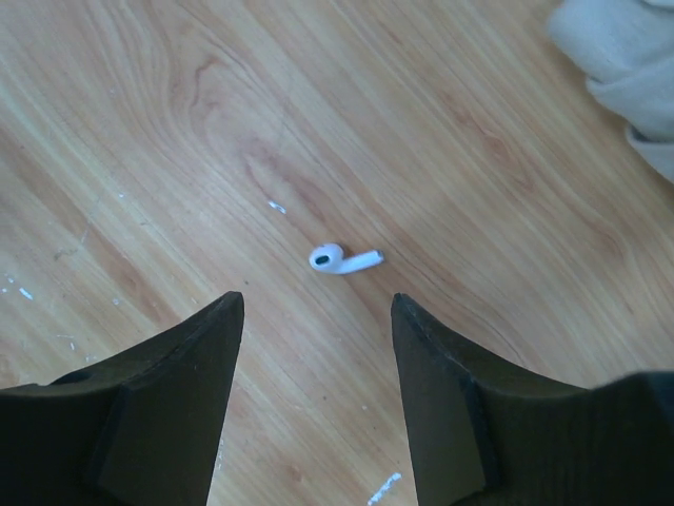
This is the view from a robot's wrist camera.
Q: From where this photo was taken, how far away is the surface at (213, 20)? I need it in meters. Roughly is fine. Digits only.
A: 0.18
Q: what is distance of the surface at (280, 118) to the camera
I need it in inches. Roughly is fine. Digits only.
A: 7
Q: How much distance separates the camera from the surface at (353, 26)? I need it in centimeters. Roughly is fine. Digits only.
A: 17
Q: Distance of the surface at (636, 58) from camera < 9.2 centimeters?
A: no
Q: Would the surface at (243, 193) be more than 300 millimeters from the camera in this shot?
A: no
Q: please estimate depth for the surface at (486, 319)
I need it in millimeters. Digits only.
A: 189
